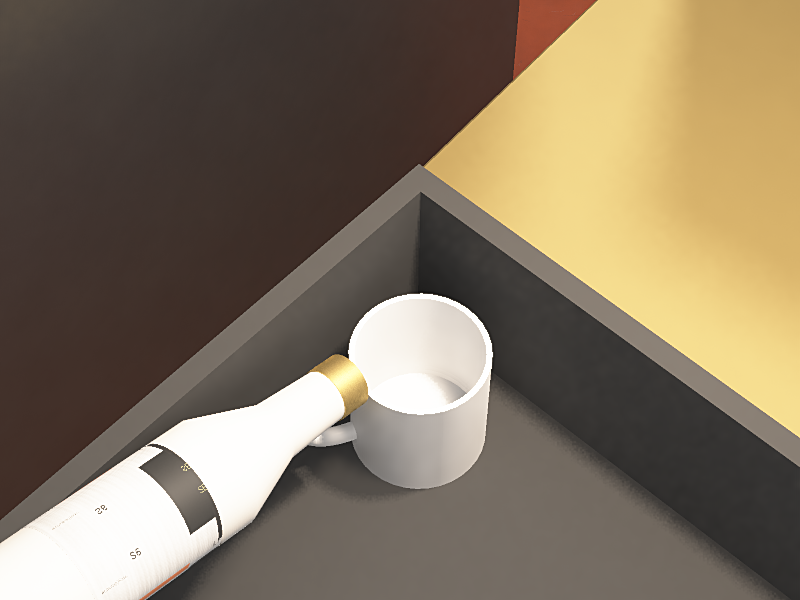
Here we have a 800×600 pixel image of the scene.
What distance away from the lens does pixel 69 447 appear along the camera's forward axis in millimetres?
1349

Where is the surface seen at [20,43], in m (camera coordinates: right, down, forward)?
(-0.212, -0.143, 1.039)

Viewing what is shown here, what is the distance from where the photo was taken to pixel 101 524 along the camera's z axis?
2.774ft

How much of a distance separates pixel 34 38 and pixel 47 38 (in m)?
0.011

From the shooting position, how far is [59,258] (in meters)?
1.196

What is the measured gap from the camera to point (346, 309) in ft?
3.302

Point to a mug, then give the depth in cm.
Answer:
[419,373], 106.0 cm

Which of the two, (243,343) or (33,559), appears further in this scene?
(243,343)

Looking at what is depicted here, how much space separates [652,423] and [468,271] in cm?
12.9

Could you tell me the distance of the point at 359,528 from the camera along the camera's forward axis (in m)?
1.008

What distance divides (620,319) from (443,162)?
246mm

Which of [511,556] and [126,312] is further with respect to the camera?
[126,312]

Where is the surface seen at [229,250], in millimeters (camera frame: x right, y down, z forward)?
(-127, -37, 1382)

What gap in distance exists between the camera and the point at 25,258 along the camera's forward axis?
1164mm

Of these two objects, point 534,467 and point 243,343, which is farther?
point 534,467

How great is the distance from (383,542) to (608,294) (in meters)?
0.212

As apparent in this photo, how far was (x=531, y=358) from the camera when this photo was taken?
3.351ft

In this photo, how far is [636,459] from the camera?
1.009 metres
